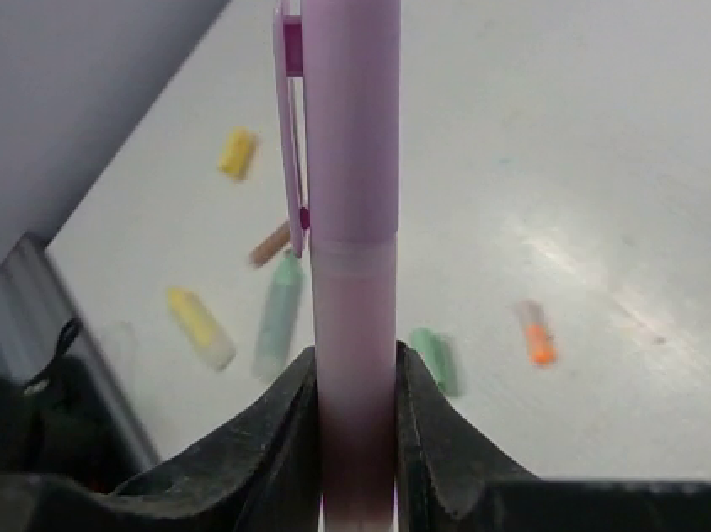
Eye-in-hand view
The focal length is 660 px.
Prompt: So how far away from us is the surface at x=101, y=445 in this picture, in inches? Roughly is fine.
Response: The distance from the camera to the surface at x=101, y=445 is 22 in.

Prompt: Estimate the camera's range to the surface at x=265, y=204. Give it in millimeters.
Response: From the lens, the surface at x=265, y=204 is about 573 mm away.

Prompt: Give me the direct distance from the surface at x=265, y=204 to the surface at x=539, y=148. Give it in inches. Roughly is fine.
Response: Between the surface at x=265, y=204 and the surface at x=539, y=148, the distance is 9 in.

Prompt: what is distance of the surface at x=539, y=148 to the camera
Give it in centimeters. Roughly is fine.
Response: The camera sees the surface at x=539, y=148 at a depth of 45 cm.

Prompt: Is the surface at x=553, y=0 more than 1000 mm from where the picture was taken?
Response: Nope

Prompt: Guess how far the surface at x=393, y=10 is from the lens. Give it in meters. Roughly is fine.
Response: Along the camera's viewing axis, the surface at x=393, y=10 is 0.09 m out.

